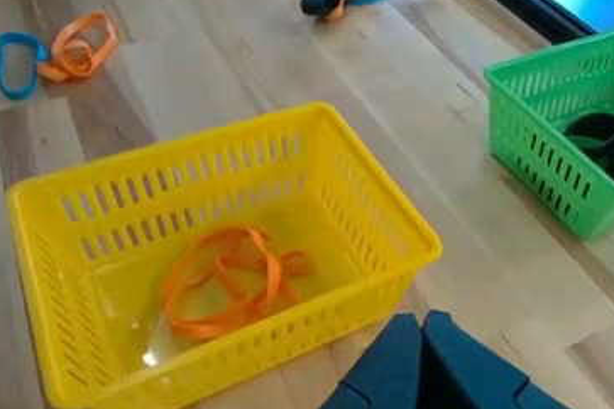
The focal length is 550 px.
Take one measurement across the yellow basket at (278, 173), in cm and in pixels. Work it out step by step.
Real span ~ 15.1 cm
Edge pixels: (31, 317), (414, 209)
Span in the image = sqrt((414 - 31)**2 + (317 - 209)**2) = 398 px
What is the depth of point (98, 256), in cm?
26.6
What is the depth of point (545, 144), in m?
0.298
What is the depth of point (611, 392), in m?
0.255
